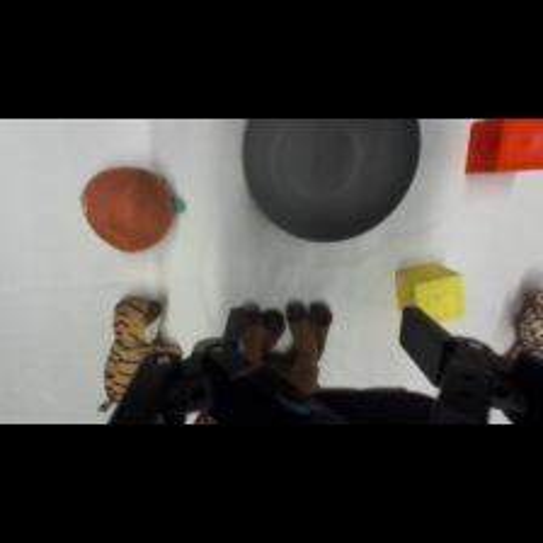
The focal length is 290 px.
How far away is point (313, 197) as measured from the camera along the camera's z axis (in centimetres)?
35.4

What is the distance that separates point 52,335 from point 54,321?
0.02m

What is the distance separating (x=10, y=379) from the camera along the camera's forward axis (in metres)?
0.42

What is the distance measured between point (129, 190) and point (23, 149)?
16.1 centimetres

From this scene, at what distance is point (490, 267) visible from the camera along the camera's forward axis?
38.9cm

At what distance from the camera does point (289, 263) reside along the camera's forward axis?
383mm

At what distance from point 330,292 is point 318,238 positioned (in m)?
0.10

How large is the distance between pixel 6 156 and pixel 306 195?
0.36 m

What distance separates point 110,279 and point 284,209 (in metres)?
0.25

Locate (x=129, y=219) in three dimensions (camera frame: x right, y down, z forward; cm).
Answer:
(-14.7, -5.8, 30.1)

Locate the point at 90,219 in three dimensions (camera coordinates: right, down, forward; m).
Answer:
(-0.187, -0.058, 0.303)

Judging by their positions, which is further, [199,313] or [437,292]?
[199,313]

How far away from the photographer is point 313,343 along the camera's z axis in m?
0.38

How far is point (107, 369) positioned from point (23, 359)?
0.17 m

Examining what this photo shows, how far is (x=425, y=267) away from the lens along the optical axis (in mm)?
379

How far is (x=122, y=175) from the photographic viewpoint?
1.001 ft

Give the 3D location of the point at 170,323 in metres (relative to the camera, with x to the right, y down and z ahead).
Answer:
(-0.140, 0.067, 0.403)

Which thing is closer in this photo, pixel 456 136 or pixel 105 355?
pixel 456 136

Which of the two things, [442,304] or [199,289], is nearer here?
[442,304]

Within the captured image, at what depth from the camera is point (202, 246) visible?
14.76 inches

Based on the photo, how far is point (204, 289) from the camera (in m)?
0.39
